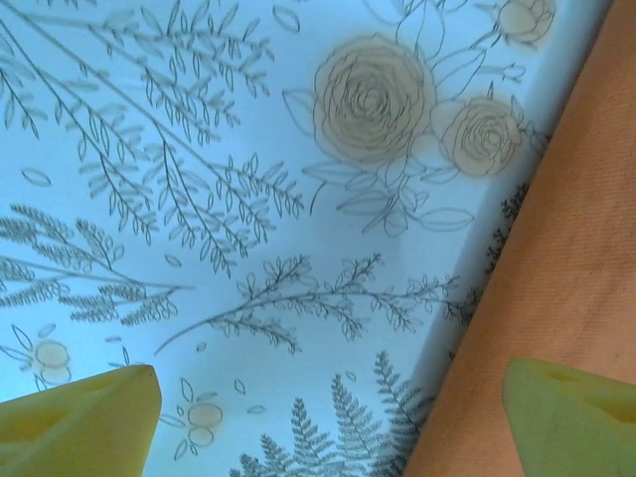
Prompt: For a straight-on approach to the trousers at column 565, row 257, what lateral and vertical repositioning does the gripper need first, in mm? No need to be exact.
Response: 76 mm right; 13 mm up.

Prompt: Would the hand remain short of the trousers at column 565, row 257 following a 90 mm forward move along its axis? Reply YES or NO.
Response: NO.

